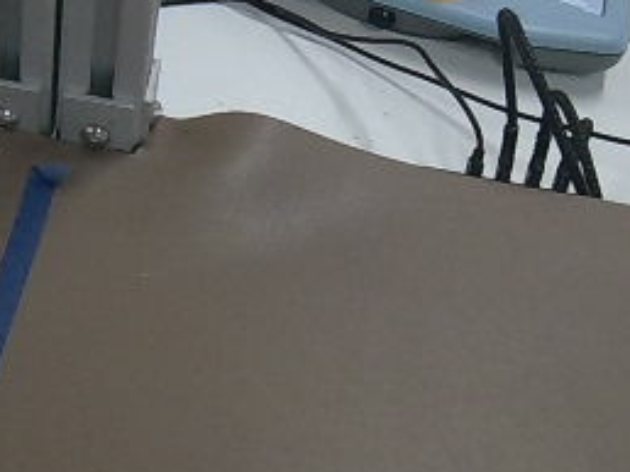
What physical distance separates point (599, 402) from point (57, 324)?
0.625ft

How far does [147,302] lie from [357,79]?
316mm

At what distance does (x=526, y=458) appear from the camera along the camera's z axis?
14.84 inches

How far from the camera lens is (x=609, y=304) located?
0.436 m

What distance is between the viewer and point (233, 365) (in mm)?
379

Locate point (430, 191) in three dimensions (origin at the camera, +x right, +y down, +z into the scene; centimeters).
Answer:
(4.7, -1.8, 46.1)

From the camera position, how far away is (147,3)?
15.59 inches

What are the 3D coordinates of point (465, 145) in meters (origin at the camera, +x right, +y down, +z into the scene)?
(0.086, -0.051, 0.645)

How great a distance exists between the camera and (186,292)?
0.397 m

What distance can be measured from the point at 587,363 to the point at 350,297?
0.297 ft

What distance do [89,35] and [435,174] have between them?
15.4cm

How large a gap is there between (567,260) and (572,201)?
0.119ft

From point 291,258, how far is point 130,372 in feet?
0.265

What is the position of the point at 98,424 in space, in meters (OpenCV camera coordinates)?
(-0.067, 0.059, 0.353)

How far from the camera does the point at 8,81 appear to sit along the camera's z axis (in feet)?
1.336

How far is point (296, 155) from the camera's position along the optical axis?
458 millimetres

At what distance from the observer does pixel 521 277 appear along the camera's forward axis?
1.434ft

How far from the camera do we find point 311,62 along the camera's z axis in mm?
675
